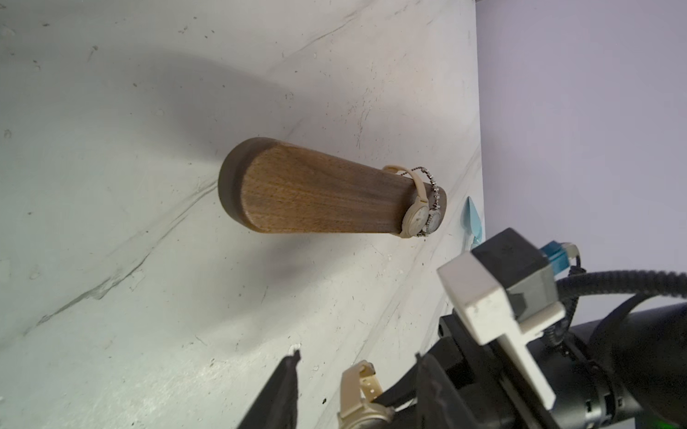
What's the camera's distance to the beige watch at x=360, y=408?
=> 185 mm
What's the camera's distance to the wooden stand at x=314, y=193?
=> 190 mm
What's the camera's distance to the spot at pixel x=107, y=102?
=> 184 mm
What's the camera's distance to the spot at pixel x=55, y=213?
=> 170 mm
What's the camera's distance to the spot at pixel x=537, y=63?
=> 666 mm
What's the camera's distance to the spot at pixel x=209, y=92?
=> 228 mm
